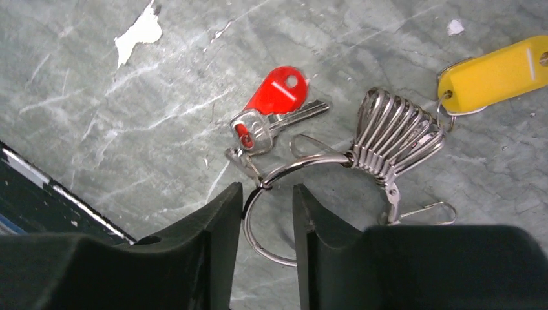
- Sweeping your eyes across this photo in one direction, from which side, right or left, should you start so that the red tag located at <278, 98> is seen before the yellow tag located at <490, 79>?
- Left
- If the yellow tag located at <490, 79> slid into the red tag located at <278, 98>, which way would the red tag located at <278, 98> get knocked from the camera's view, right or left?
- Left
